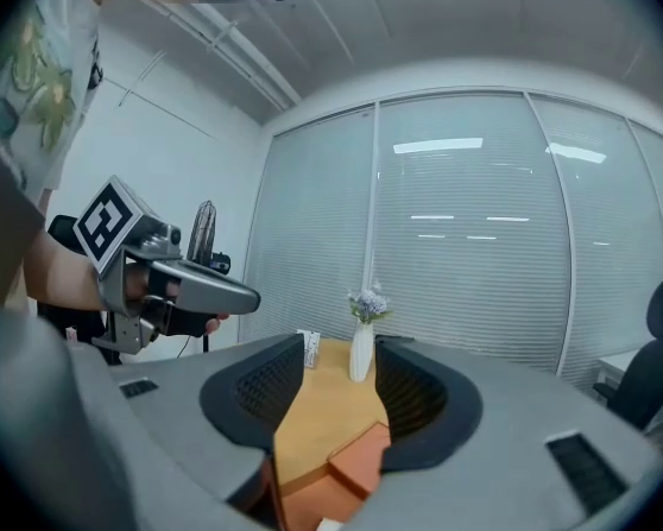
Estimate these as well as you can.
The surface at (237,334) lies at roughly 1605 mm from the camera.
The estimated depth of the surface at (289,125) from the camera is 1500 mm.
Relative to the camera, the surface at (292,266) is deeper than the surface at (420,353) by 1217 mm.
